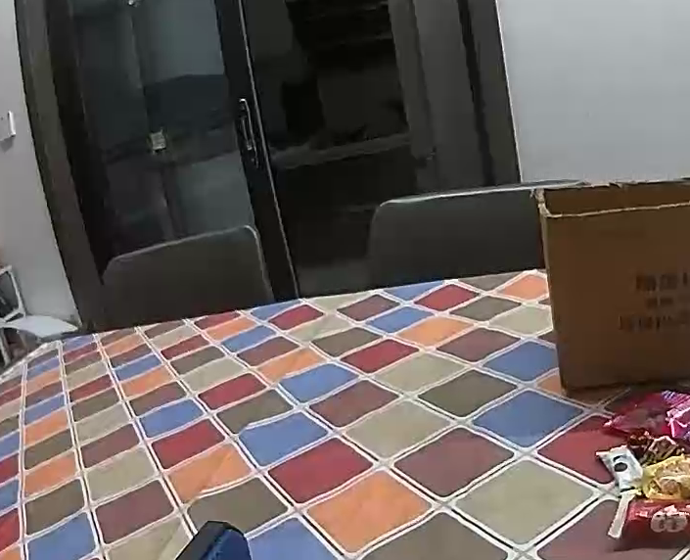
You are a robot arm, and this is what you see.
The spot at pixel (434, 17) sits 1.59m from the camera.
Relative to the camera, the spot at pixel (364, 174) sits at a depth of 3.51m.
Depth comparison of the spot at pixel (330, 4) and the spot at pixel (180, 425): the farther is the spot at pixel (330, 4).
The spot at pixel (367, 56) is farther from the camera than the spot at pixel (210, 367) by 2.49m.
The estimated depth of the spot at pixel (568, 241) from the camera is 0.43m.
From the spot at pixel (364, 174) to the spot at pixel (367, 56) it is 0.70m.
